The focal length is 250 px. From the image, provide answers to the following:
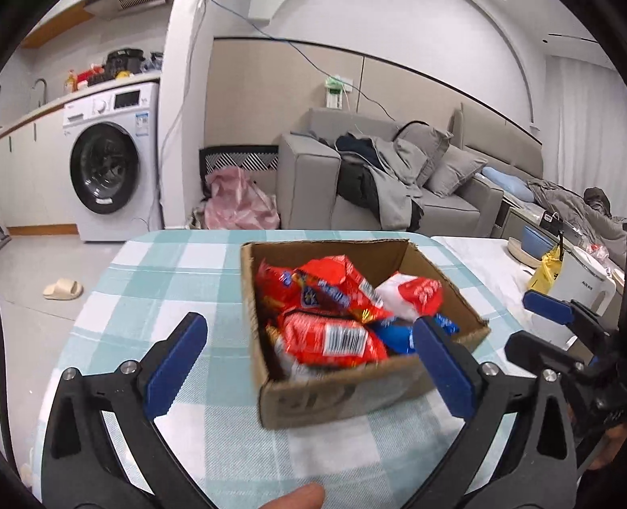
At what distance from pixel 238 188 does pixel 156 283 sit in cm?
160.3

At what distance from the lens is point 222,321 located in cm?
35.3

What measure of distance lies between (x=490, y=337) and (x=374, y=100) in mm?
2325

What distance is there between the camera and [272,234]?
1.961 ft

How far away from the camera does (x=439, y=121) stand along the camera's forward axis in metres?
2.17

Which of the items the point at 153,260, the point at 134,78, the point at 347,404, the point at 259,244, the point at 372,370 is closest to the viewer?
the point at 372,370

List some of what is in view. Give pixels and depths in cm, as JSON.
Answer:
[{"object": "green-checked tablecloth", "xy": [164, 281], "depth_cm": 40.0}]

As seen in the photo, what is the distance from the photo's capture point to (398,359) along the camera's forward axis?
181mm

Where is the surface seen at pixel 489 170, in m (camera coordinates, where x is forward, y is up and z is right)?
(2.127, 0.910, 1.970)

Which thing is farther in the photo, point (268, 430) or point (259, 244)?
point (259, 244)

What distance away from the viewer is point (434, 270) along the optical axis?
315 mm

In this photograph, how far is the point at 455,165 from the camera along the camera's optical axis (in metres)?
1.69

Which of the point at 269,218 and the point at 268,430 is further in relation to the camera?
the point at 269,218

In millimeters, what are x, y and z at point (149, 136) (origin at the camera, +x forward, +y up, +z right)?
(1074, 670, -943)

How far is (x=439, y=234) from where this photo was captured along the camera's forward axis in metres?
1.62

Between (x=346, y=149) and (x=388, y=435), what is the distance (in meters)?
1.58

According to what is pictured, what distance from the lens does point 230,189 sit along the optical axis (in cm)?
188.9

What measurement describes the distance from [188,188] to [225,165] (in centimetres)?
55.3
